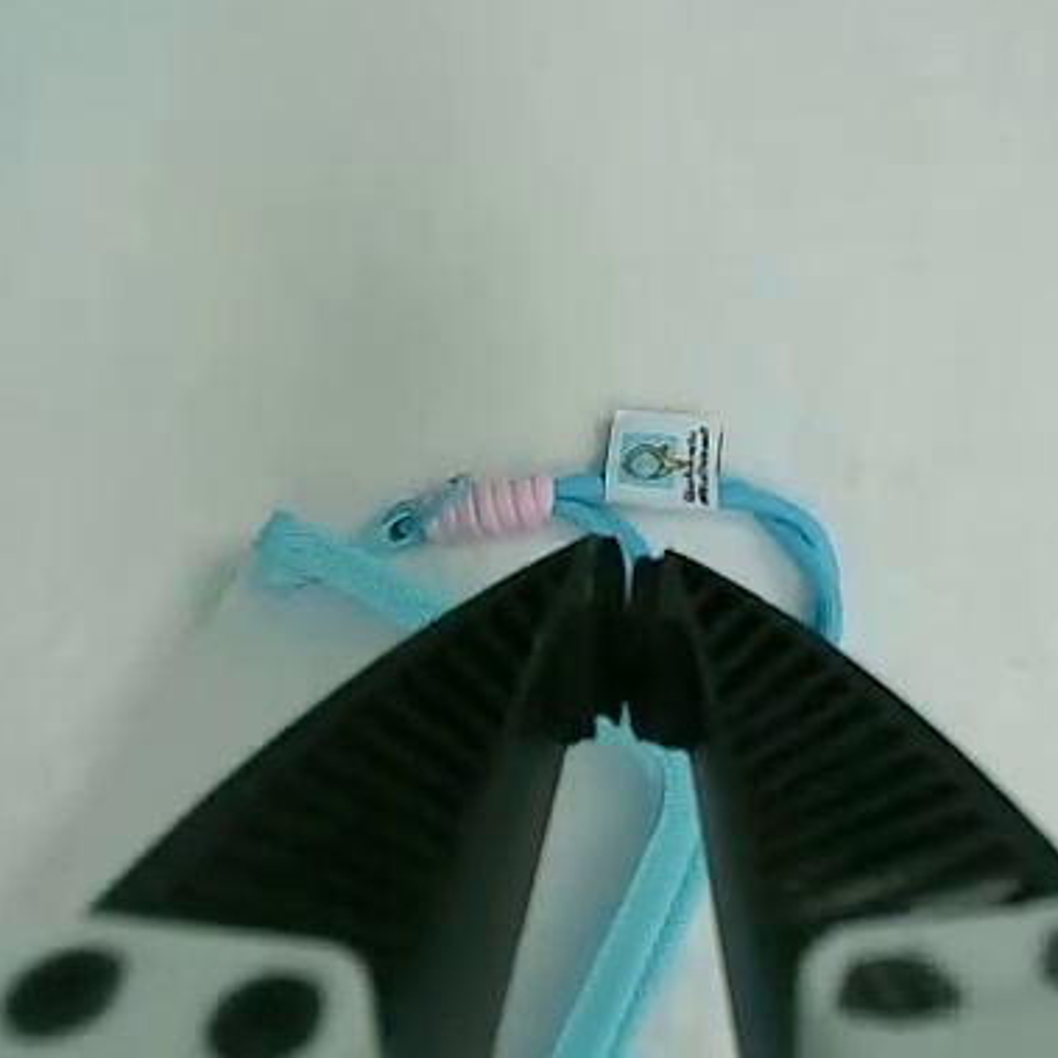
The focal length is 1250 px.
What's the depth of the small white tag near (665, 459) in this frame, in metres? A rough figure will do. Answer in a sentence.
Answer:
Measured from the camera, the small white tag near (665, 459) is 0.33 metres away.
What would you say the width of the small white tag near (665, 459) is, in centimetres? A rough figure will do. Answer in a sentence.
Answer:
To fit around the small white tag near (665, 459), the fingers should spread 3 centimetres.
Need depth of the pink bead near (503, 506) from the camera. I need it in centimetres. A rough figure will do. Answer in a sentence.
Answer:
The range from the camera to the pink bead near (503, 506) is 32 centimetres.
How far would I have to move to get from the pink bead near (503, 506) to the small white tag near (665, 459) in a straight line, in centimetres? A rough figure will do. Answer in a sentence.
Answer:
Taking depth into account, the pink bead near (503, 506) and the small white tag near (665, 459) are 4 centimetres apart.
